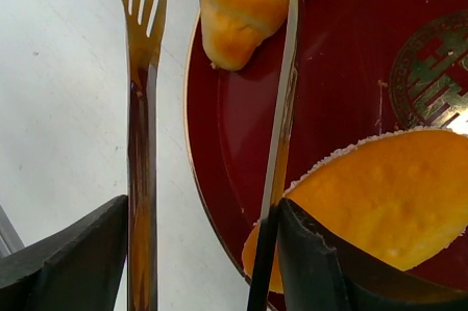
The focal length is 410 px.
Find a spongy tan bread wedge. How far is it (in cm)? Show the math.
Position in the image: (397, 193)
Edges: (352, 146), (461, 232)
Size in pixels = √((461 − 352)² + (232 − 146)²) = 139 px
True size ≈ 5.6 cm
Depth = focal length × true size ÷ size in pixels = 410 × 5.6 ÷ 139 = 16.5 cm
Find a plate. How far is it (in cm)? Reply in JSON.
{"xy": [418, 37], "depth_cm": 20.9}
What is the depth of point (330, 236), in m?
0.107
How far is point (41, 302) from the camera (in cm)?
7.6
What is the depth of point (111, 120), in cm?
32.0
